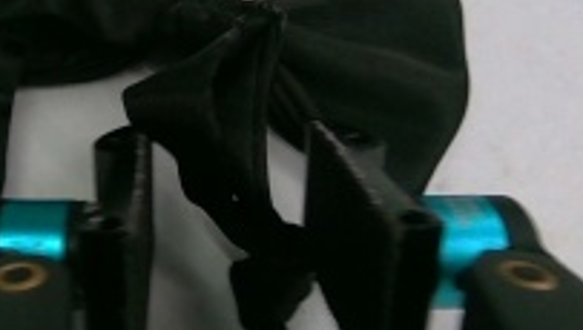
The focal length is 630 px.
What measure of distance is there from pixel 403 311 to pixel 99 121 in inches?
2.75

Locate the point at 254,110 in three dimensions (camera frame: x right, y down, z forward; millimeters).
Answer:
(-6, -8, 91)

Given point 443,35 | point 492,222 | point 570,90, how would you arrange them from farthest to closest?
1. point 570,90
2. point 443,35
3. point 492,222

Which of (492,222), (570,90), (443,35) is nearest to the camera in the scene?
(492,222)

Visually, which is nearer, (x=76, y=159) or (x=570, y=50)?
(x=76, y=159)

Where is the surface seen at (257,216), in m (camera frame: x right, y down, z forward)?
(-0.005, 0.008, 0.094)

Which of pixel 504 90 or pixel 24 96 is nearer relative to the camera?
pixel 24 96

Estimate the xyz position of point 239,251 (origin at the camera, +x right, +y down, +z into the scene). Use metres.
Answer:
(-0.009, 0.015, 0.109)

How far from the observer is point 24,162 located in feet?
0.355

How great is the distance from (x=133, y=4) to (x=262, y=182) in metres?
0.045

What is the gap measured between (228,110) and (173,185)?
0.064 ft

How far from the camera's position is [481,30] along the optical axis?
0.513 feet

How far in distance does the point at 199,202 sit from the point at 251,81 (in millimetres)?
20

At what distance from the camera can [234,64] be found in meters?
0.091

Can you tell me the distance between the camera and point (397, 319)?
74 mm

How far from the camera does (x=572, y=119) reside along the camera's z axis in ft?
0.495

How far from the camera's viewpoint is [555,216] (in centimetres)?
13.7

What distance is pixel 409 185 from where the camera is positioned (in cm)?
11.2

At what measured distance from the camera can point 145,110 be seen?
89 mm

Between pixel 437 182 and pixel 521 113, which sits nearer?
pixel 437 182

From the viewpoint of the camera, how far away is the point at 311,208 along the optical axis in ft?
0.310

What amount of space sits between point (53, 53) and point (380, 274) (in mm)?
76
